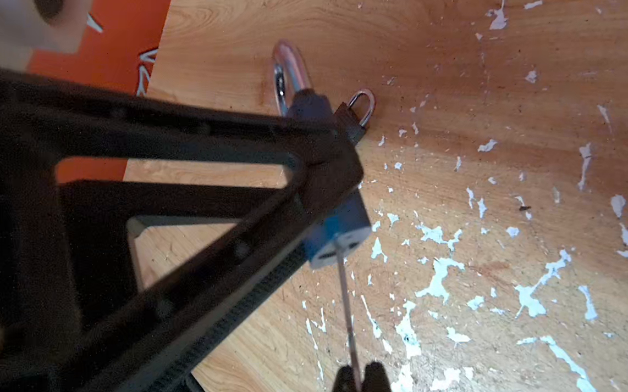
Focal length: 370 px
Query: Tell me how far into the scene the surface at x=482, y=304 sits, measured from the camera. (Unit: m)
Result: 0.205m.
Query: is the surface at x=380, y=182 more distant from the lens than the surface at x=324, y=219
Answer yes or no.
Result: Yes.
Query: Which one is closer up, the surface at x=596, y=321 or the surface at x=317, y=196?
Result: The surface at x=317, y=196.
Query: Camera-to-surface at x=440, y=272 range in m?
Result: 0.226m.
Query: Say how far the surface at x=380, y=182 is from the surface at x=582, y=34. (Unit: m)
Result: 0.150m.
